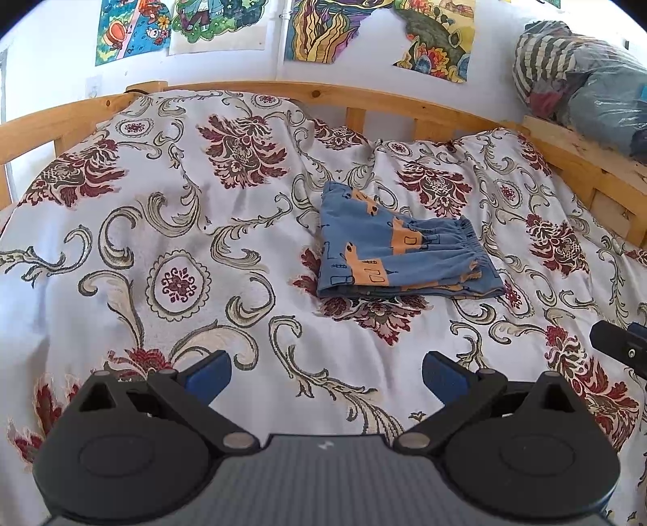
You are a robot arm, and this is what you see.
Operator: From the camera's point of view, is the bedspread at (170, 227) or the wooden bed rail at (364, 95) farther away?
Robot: wooden bed rail
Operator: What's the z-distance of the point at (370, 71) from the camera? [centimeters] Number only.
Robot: 66.2
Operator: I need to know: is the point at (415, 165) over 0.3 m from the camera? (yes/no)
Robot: yes
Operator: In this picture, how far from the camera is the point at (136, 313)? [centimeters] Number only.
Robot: 20.9
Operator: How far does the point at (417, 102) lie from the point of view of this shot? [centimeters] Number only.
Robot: 67.0
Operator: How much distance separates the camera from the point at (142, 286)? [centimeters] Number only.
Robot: 22.5
